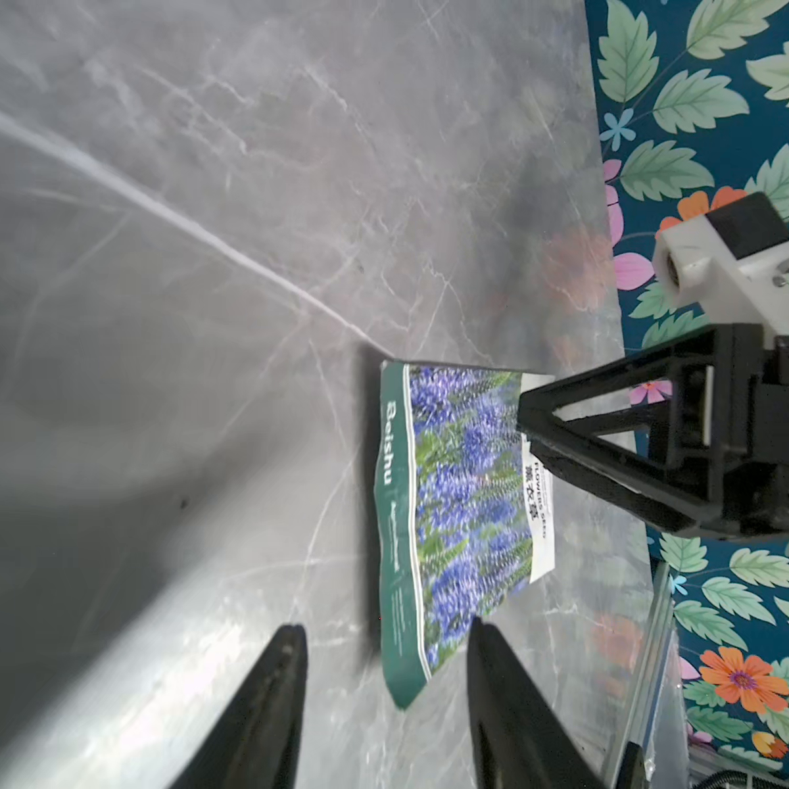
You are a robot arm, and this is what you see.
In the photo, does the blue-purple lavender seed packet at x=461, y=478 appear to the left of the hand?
Nope.
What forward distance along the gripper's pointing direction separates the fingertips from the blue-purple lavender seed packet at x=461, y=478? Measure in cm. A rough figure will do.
About 9 centimetres.
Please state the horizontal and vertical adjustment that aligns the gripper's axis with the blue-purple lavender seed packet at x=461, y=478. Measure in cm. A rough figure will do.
Right by 3 centimetres / down by 3 centimetres.
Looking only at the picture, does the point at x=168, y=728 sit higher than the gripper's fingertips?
Nope.
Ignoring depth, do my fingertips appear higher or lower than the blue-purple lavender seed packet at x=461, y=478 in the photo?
Lower.
